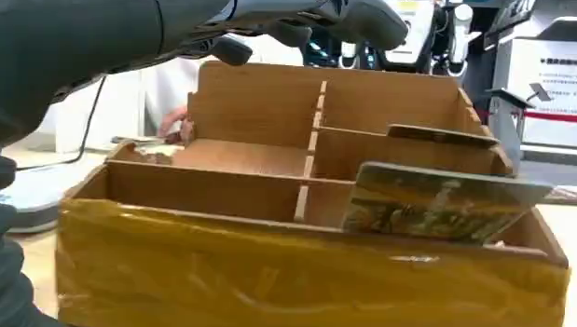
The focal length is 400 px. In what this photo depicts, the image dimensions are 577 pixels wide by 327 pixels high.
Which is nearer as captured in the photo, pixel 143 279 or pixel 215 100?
pixel 143 279

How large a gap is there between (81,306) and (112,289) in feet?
0.06

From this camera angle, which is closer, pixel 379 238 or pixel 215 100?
pixel 379 238

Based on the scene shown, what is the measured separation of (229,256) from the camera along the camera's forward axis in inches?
6.64

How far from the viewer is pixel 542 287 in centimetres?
15.3

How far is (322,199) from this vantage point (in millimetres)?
197

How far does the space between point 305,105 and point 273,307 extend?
19.9 centimetres

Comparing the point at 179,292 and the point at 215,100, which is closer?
the point at 179,292

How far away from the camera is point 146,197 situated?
20.7 centimetres

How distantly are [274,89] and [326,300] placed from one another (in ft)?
0.68

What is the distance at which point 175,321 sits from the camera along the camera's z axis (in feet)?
0.58

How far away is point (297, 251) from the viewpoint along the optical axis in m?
0.17

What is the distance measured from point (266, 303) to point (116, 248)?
0.224 ft

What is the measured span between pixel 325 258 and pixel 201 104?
21.8 centimetres

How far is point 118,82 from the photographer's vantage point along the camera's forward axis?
0.73m

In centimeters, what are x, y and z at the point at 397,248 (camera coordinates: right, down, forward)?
(4.4, 3.4, 16.0)

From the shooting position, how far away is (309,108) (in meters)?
0.34

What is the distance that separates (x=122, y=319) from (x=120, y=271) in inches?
0.88

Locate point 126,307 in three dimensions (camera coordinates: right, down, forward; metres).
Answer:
(-0.071, 0.064, 0.179)

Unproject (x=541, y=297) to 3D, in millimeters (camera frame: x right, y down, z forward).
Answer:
(98, 52, 154)

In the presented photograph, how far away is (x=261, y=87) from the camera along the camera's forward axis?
13.20 inches
